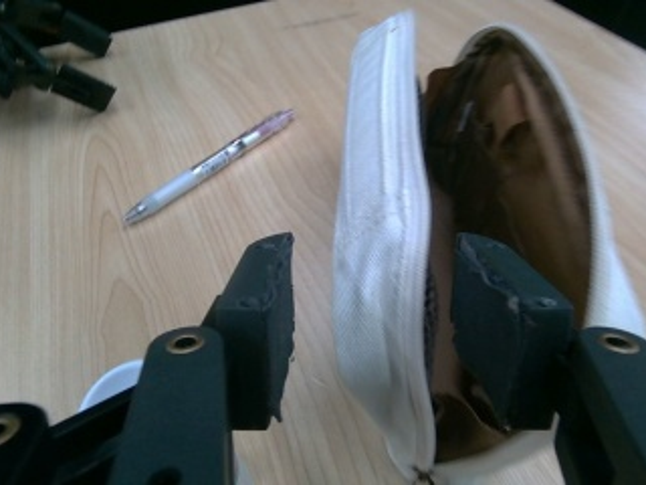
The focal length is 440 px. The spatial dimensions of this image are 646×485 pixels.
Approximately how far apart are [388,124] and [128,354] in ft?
0.558

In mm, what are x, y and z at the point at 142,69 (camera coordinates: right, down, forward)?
(-164, -157, 403)

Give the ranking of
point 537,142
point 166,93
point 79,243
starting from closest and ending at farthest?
point 537,142 < point 79,243 < point 166,93

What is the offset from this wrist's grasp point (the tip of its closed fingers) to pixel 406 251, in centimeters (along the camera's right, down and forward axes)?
(0.9, -0.4, 0.1)

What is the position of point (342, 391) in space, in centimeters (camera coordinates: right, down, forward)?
(0.9, 6.9, 20.3)

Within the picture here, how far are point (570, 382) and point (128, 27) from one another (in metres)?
0.592

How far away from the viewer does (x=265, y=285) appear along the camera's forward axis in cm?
8.0

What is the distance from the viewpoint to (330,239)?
0.860 feet

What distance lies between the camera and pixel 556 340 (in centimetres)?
7.0

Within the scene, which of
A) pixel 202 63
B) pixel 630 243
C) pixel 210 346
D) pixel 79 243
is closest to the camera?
pixel 210 346

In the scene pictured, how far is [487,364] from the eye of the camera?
0.269ft

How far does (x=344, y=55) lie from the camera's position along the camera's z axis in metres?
0.401

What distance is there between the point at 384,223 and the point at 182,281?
0.163 m

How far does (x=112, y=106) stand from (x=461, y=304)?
365mm

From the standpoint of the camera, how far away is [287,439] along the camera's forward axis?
0.628ft

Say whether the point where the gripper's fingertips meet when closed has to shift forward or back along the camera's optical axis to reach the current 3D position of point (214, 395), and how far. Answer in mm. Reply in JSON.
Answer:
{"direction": "back", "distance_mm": 54}

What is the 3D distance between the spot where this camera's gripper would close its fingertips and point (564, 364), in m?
0.052

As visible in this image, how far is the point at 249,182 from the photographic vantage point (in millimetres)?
298

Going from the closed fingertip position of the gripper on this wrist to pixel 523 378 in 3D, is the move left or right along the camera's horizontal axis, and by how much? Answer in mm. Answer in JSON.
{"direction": "right", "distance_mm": 21}

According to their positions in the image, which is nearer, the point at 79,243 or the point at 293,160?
the point at 79,243

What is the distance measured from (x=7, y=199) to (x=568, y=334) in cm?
34.5

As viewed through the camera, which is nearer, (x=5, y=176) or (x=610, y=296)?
(x=610, y=296)

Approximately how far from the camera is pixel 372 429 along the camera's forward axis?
0.191m

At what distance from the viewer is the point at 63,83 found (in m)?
0.329

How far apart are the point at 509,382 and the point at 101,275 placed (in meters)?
0.239

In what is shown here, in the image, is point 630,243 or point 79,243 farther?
point 79,243

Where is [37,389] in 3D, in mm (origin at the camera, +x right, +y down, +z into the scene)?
(-136, 70, 213)
